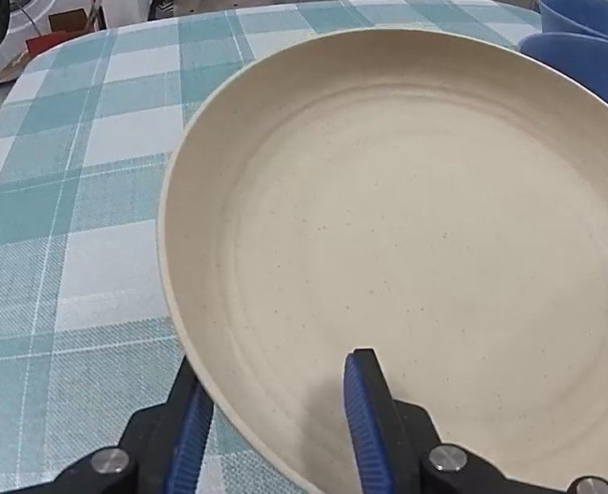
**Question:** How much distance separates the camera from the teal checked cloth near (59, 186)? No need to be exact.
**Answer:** ~0.31 m.

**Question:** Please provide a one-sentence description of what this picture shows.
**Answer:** A two-fingered gripper is positioned at the edge of a speckled cream plate on a table covered with a checked cloth, with blue items partly visible at the upper right.

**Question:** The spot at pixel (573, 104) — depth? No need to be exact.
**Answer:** ~0.18 m.

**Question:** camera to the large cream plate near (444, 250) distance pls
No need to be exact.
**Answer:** ~0.16 m.

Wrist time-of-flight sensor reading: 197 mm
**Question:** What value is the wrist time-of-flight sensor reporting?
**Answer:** The wrist time-of-flight sensor is reporting 197 mm.

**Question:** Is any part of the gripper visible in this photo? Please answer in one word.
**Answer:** Yes

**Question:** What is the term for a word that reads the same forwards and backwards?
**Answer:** A palindrome

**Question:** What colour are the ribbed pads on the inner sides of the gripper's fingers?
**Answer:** The ribbed pads are blue.

